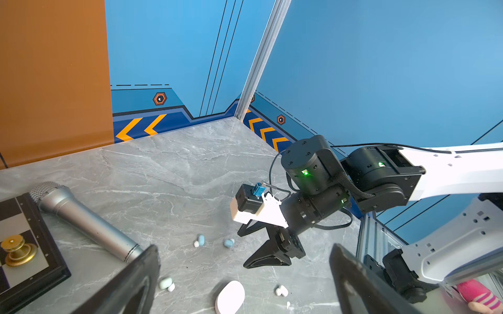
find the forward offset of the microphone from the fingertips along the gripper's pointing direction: 192mm
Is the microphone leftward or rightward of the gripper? Left
